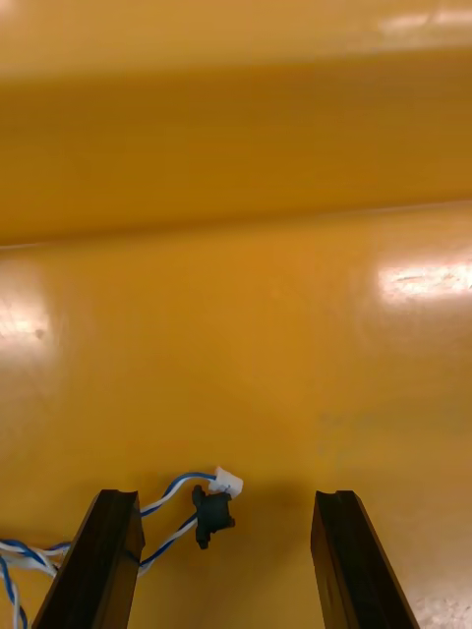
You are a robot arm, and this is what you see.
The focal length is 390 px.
distance camera point (80, 229)
Round it.
=> Depth: 0.11 meters.
What's the z-distance of point (218, 477) from the camera? Round it.
=> That's 0.11 meters.
Give the depth of point (261, 163) relative to the camera. Round it.
=> 0.09 meters or so.
Find the depth of point (332, 161). Round it.
=> About 0.09 meters from the camera.
how far apart point (80, 229) and point (218, 477)
Round it.
=> Straight line: 0.08 meters.
Work out how far point (336, 453) is from the camera's viewpoint. Round it.
=> I'd estimate 0.11 meters.
From this vantage point, how far off is point (169, 410)? Round it.
=> About 0.11 meters from the camera.
